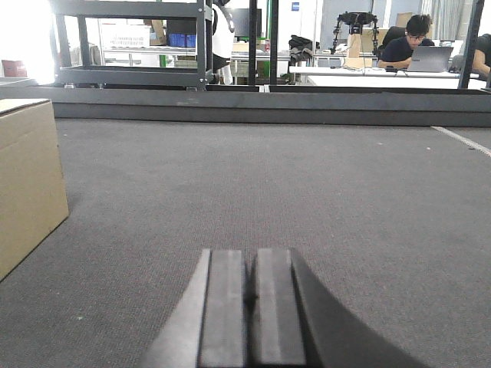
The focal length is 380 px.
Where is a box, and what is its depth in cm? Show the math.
Pixel: (33, 195)
Edge pixels: (34, 100), (34, 248)
Apparent span = 248 - 100 = 148 px
Physical span: about 16.4 cm
Depth = focal length * physical span / apparent span = 380 * 16.4 / 148 = 42.1 cm
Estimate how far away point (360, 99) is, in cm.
97.0
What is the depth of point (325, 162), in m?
0.720
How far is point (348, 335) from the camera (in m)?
0.074
